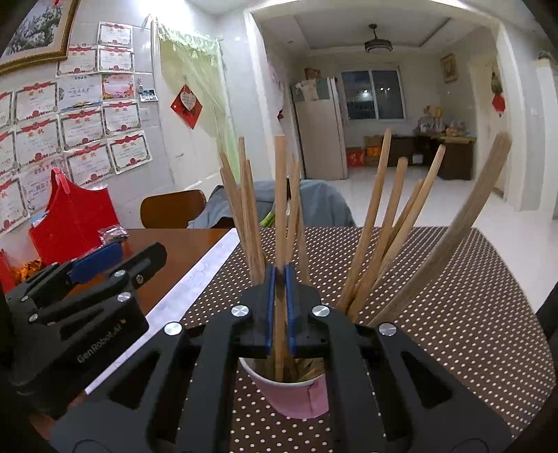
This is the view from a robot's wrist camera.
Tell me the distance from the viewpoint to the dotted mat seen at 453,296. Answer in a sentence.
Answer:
The depth of the dotted mat seen at 453,296 is 0.23 meters.
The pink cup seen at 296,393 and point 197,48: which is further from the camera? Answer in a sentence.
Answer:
In this photo, of the pink cup seen at 296,393 and point 197,48, the more distant one is point 197,48.
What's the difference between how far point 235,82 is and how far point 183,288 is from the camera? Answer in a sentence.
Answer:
Depth-wise, point 235,82 exceeds point 183,288 by 1.50 meters.
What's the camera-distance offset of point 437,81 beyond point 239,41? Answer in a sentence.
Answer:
Compared with point 239,41, point 437,81 is farther from the lens by 1.15 meters.
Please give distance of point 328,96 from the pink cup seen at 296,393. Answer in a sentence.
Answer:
A straight line from point 328,96 to the pink cup seen at 296,393 would be 3.53 meters long.
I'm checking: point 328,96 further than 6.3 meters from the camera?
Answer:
No
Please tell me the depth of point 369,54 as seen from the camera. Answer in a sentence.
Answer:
The z-distance from the camera to point 369,54 is 3.13 meters.
